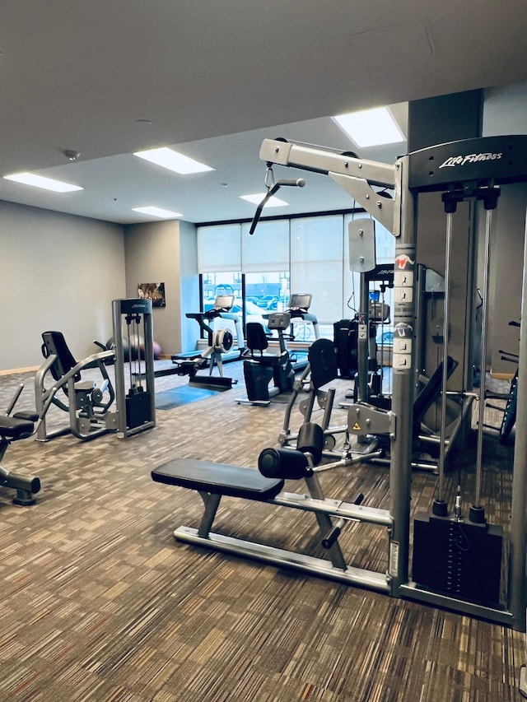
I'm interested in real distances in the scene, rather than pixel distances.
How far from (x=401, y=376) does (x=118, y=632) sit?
1385 mm

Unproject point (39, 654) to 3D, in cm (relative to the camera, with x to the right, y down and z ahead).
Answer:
(-75, 102, 160)

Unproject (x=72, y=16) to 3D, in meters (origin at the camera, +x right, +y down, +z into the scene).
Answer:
(-1.00, -1.74, 2.50)

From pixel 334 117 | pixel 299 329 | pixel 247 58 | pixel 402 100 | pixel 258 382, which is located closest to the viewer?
pixel 247 58

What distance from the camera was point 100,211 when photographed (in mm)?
9062

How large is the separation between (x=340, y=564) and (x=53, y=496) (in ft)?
6.02

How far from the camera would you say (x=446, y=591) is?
182 cm

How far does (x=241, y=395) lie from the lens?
6242mm

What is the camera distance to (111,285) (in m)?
10.4

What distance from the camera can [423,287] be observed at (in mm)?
3578

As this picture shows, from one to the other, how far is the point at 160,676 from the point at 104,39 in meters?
3.09

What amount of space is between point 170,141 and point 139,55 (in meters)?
1.58

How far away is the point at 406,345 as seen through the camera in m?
1.80

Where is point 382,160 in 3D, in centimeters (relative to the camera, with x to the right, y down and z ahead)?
(142, -228, 573)

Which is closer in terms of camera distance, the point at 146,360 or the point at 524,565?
the point at 524,565

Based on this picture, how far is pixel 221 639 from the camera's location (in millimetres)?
1669

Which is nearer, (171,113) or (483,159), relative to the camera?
(483,159)

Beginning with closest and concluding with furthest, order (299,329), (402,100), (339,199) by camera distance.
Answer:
(402,100)
(339,199)
(299,329)

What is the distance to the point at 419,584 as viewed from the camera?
74.2 inches

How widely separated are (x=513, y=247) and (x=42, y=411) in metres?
6.84

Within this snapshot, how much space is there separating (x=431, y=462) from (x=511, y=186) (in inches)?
218

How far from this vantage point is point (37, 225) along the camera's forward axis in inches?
340

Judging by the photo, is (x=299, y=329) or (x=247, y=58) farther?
(x=299, y=329)
